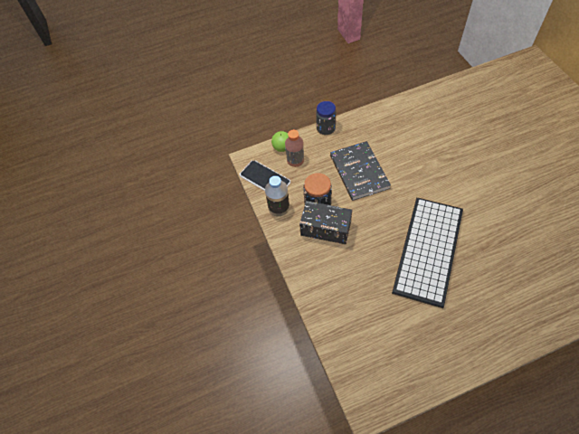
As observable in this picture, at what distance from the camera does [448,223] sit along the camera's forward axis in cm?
130.9

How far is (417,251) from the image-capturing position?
127.1 centimetres

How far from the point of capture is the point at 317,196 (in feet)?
4.238

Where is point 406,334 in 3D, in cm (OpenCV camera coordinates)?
(28.5, 28.5, 117.8)

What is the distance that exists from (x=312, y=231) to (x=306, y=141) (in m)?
0.347

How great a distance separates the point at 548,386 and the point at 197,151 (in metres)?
1.718

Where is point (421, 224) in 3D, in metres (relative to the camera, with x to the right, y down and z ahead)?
(0.357, 0.021, 1.312)

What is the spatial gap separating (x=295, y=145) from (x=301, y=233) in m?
0.258

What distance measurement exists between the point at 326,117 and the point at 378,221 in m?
0.355

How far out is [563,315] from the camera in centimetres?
117.9

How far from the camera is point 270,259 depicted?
197.5 cm

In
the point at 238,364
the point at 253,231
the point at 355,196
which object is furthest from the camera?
the point at 253,231

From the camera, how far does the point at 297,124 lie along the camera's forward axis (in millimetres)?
2342

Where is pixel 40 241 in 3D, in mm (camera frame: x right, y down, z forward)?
(-1074, 107, 2083)

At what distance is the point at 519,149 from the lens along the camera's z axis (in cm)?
144.3

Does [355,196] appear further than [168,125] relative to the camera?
No

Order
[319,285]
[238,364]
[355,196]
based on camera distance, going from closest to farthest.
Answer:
[319,285] → [355,196] → [238,364]

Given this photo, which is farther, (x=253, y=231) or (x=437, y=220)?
(x=253, y=231)

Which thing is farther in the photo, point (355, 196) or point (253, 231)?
point (253, 231)

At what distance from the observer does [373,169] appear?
4.642 ft

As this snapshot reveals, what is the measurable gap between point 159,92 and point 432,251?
1783 mm

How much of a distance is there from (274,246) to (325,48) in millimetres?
1640

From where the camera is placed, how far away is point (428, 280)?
4.027 feet
